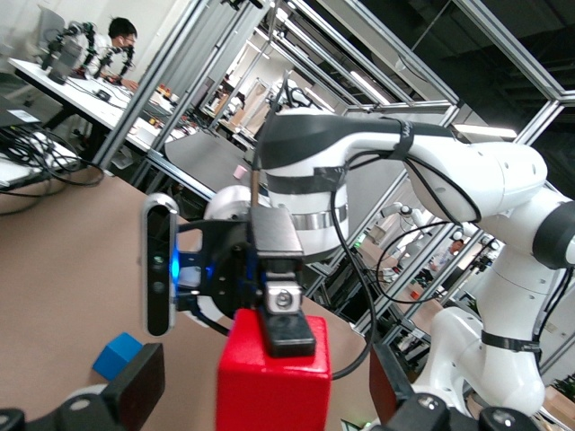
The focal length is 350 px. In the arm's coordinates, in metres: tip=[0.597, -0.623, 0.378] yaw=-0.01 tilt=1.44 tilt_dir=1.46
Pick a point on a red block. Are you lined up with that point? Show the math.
Red block: pixel (272, 381)
Going straight down, the gripper lands at: (222, 407)
Error right in the picture ≈ 0.013 m
Error up in the picture ≈ 0.006 m
Picture right, in the arm's axes = (cos(yaw), sin(yaw)) = (cos(-0.01), sin(-0.01)) = (1.000, -0.010)
Picture up, in the arm's axes = (-sin(yaw), cos(yaw)) = (0.010, 1.000)
Move = error right × picture right + error up × picture up = 0.013 × (1.000, -0.010) + 0.006 × (0.010, 1.000) = (0.013, 0.006) m
New position = tip + move = (0.597, -0.623) + (0.013, 0.006) = (0.610, -0.617) m
Length of the move = √(0.013² + 0.006²) = 0.014 m
Lined up (within 0.02 m)? 0.014 < 0.02, so yes
